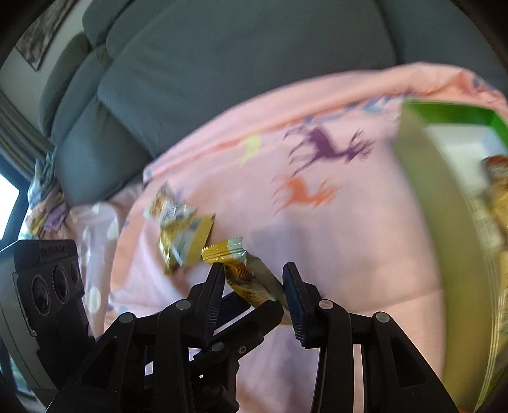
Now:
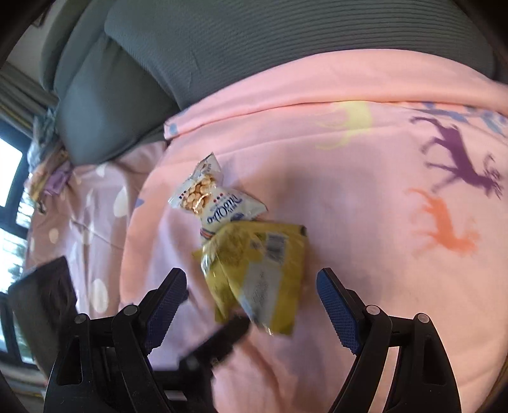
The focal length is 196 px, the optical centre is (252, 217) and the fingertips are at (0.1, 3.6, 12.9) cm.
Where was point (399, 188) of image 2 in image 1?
[269, 179]
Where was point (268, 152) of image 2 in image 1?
[201, 179]
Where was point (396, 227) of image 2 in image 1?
[263, 201]
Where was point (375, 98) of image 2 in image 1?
[266, 128]
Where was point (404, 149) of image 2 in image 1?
[277, 156]
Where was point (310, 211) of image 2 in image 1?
[218, 205]
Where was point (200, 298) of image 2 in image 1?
[159, 270]
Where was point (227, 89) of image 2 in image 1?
[181, 142]
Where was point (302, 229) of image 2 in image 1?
[213, 215]
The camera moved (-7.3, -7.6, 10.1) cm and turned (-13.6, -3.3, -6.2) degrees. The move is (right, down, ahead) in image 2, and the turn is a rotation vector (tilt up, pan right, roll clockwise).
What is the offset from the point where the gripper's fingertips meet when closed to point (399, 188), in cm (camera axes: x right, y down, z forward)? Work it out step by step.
Match in image 1: (269, 179)
Lens distortion: too large to triangulate
Depth ≈ 12.2 cm
Right of the camera ≈ 11.6 cm
Down from the camera ≈ -2.3 cm
From the fingertips = (right, down, depth) - fingertips = (11.6, -2.3, 12.2) - (0.1, 3.6, 12.9) = (11.5, -5.9, -0.7) cm
If I closed now, would that point be between the fingertips? no
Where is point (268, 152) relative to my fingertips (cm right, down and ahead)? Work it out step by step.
Match in image 1: (201, 179)
Lens distortion: too large to triangulate
Depth ≈ 19.6 cm
Right of the camera ≈ 1.7 cm
Down from the camera ≈ -6.7 cm
From the fingertips = (right, down, depth) - fingertips = (1.7, -6.7, 19.6) - (0.1, 3.6, 12.9) = (1.6, -10.3, 6.7) cm
If I closed now, would that point be between the fingertips? no
